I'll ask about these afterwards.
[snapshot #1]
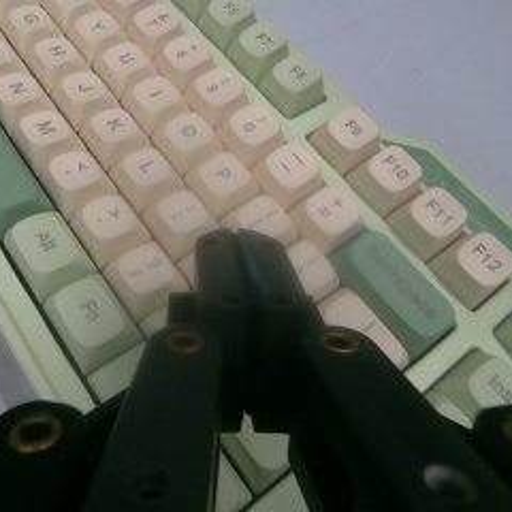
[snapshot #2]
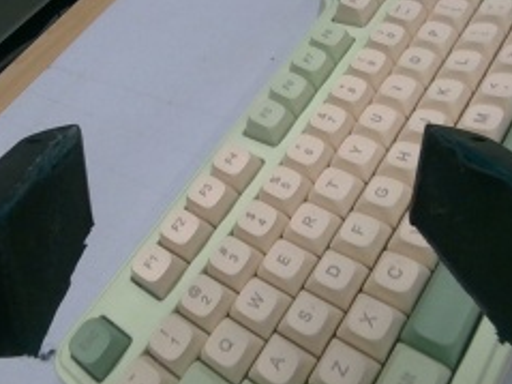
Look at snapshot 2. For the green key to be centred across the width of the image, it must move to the right.
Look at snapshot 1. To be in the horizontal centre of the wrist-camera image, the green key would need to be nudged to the left.
